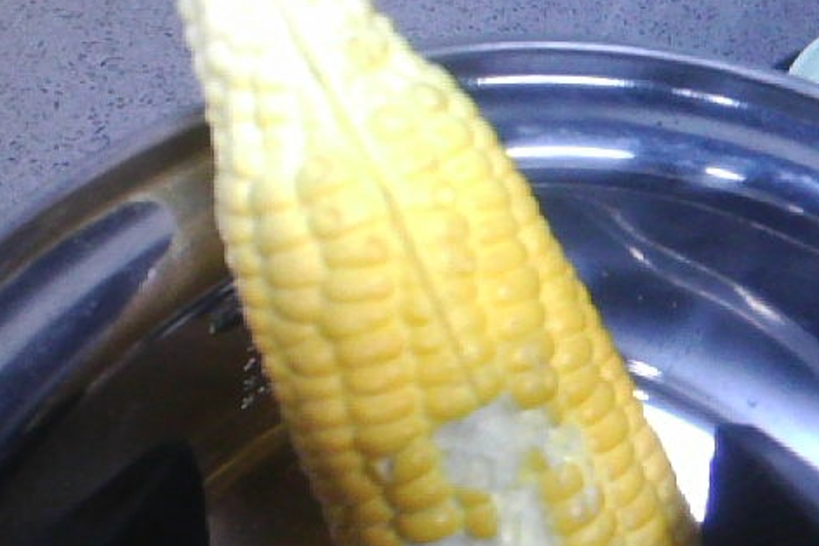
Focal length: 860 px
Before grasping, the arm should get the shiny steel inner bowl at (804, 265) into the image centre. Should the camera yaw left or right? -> right
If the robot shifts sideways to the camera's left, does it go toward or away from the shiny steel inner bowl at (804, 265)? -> away from
